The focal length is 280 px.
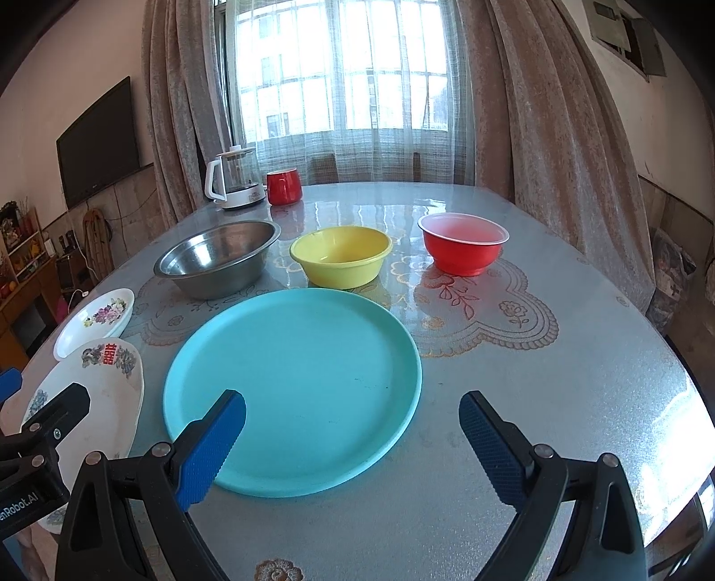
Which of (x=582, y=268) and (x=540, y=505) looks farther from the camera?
(x=582, y=268)

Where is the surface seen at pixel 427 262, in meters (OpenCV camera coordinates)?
(0.099, -0.066, 0.348)

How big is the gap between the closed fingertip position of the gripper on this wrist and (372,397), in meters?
0.062

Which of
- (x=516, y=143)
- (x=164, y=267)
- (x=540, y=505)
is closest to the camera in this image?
(x=540, y=505)

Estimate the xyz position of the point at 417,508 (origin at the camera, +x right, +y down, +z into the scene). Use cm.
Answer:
(3.7, 10.9, 12.1)

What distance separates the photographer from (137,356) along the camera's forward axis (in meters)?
0.171

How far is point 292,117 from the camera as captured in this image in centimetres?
95.4

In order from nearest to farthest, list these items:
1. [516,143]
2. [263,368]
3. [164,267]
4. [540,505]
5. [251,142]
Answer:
1. [540,505]
2. [263,368]
3. [164,267]
4. [516,143]
5. [251,142]

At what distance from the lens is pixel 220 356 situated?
22.3 cm

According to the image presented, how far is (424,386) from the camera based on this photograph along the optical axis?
19.2cm

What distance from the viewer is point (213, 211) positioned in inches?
28.04

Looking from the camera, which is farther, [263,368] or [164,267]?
[164,267]

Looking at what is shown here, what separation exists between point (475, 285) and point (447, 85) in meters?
1.050

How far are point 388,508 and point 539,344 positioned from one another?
195 mm

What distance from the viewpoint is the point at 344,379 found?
0.655ft

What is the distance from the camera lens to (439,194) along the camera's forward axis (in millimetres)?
672

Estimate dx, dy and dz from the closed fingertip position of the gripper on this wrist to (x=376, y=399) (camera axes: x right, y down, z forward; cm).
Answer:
(1.6, 2.3, 5.3)

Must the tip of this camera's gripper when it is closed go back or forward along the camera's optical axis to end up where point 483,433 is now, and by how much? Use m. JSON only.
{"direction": "back", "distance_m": 0.047}

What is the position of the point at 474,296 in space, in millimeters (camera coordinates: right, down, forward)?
(134, -18, 279)

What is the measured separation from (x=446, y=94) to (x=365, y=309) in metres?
1.111

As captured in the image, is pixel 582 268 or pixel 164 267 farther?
pixel 582 268

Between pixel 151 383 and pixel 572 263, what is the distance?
58.9cm

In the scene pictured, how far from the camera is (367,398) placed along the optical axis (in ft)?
0.603

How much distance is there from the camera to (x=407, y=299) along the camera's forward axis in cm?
28.0

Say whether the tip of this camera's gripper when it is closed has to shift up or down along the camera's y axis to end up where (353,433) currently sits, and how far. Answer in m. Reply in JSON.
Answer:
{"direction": "down", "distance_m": 0.040}

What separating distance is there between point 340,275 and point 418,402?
149 mm

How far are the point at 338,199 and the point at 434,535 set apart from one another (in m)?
0.671
